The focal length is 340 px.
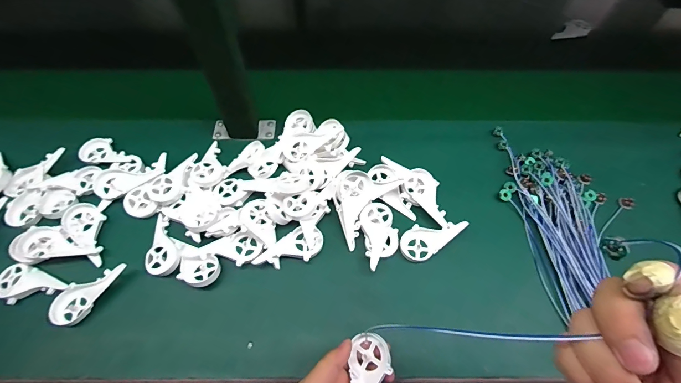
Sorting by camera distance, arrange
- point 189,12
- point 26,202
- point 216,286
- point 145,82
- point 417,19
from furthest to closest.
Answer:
point 417,19
point 145,82
point 26,202
point 216,286
point 189,12

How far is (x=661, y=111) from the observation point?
0.591 metres

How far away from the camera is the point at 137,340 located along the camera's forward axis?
15.50 inches

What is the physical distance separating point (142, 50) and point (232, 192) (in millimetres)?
1551

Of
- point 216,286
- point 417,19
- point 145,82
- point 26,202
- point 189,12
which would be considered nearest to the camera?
point 189,12

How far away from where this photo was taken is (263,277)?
435mm

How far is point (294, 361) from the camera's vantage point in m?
0.395

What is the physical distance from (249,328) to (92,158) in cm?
37.8

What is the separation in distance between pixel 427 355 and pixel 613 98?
0.577m

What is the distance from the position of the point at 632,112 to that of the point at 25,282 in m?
0.960

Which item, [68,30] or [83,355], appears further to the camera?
[68,30]

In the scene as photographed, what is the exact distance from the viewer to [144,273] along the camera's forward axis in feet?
1.408

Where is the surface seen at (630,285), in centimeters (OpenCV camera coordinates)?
(14.6, 4.7, 16.9)

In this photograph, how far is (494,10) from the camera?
1135 millimetres

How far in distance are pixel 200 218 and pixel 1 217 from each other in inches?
10.78

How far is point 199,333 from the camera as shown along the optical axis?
40.2cm

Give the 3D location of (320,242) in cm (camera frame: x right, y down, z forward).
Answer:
(-2.7, 6.8, 45.5)

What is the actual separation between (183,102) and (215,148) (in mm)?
677

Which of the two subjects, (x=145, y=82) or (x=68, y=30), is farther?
(x=68, y=30)

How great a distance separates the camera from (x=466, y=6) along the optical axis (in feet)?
3.844

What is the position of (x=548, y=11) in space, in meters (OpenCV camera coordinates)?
(0.656, -0.565, 1.062)

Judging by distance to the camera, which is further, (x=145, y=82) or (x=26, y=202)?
(x=145, y=82)

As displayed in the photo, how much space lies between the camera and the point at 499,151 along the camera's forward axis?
542 mm
